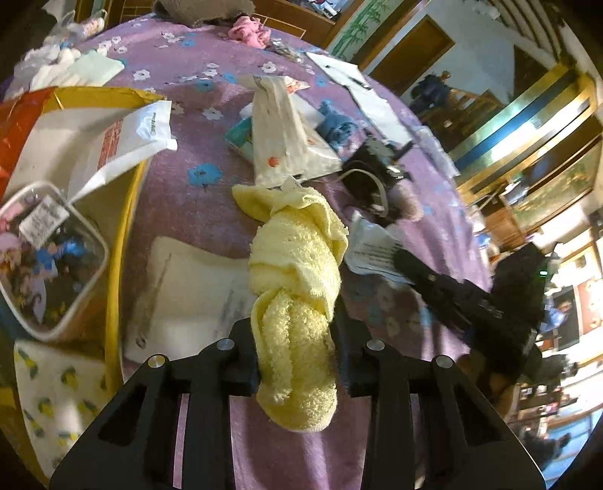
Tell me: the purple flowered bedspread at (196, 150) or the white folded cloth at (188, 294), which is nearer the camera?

The white folded cloth

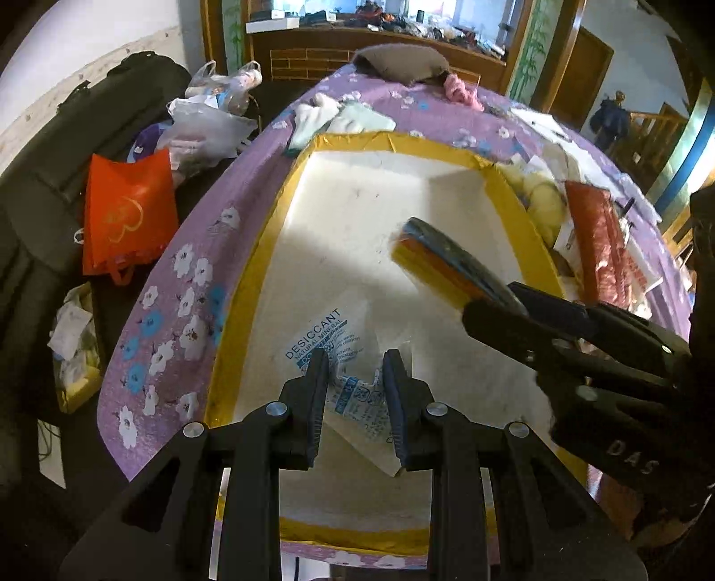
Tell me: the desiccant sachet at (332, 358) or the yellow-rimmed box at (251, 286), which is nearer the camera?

The desiccant sachet

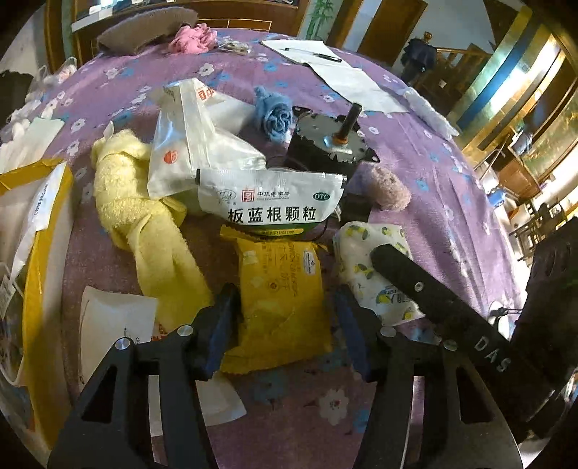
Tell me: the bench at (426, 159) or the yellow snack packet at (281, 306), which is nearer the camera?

The yellow snack packet

